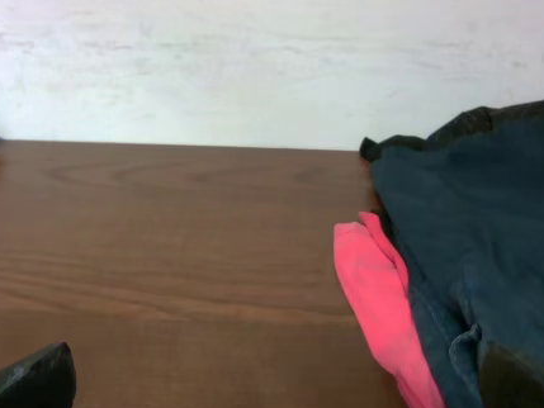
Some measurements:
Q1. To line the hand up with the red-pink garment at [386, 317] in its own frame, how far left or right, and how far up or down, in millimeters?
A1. Right 87 millimetres and down 129 millimetres.

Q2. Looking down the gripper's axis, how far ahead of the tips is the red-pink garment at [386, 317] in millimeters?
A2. 193 millimetres.

